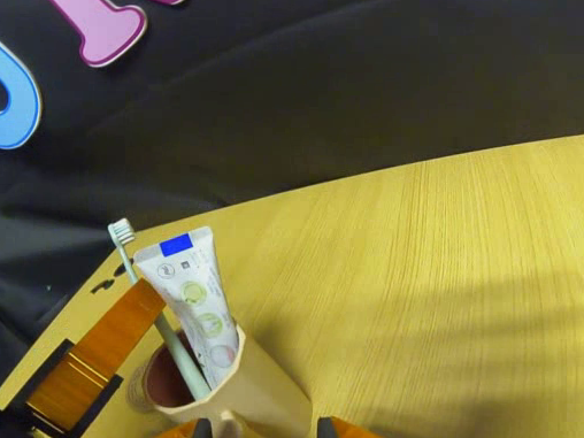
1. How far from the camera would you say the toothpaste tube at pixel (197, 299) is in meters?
0.17 metres.
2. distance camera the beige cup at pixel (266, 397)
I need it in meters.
0.18 metres.
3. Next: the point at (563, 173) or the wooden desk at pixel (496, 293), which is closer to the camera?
The wooden desk at pixel (496, 293).
